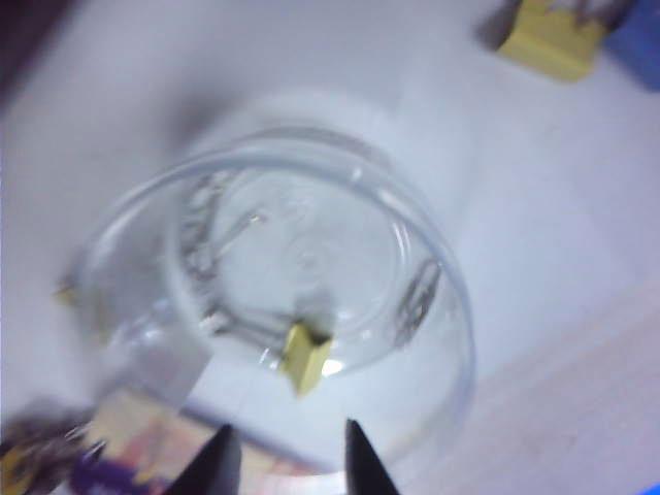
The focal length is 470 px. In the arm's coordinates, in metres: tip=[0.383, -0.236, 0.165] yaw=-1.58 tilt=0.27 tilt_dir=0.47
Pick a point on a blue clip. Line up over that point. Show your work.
Blue clip: pixel (633, 41)
Going straight down, the gripper lands at: (342, 292)
Error right in the image ≈ 0.080 m
Error up in the image ≈ 0.085 m
Image right, in the arm's axes = (cos(yaw), sin(yaw)) = (cos(-1.58), sin(-1.58)) = (-0.009, -1.000)
Image up, in the arm's axes = (-sin(yaw), cos(yaw)) = (1.000, -0.009)
Move = error right × image right + error up × image up = 0.080 × (-0.009, -1.000) + 0.085 × (1.000, -0.009) = (0.084, -0.081) m
Target = tip + move = (0.383, -0.236) + (0.084, -0.081) = (0.467, -0.317) m
Distance to move = √(0.084² + (-0.081)²) = 0.117 m
Lined up already (within 0.02 m)? 0.117 ≥ 0.02, so no
